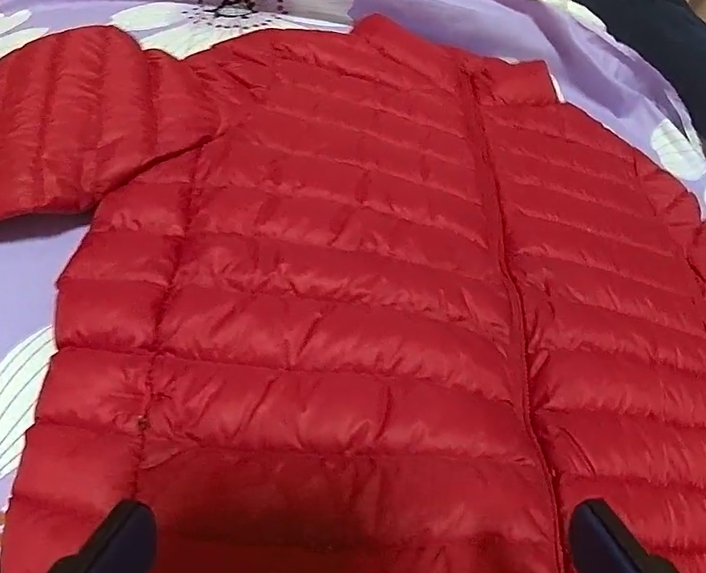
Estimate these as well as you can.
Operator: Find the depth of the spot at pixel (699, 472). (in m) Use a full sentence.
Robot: Looking through the camera, the spot at pixel (699, 472) is about 0.217 m away.
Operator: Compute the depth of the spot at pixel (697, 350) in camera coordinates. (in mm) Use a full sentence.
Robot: Along the camera's viewing axis, the spot at pixel (697, 350) is 273 mm out.
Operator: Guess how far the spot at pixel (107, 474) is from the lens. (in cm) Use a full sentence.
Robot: The spot at pixel (107, 474) appears at a camera distance of 17.6 cm.
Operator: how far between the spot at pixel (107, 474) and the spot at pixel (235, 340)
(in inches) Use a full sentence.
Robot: In the real scene, the spot at pixel (107, 474) and the spot at pixel (235, 340) are separated by 3.1 in, point to point.
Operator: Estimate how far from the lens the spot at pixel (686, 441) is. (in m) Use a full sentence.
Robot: The spot at pixel (686, 441) is at a depth of 0.227 m.
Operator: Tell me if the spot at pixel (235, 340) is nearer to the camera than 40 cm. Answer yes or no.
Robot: yes
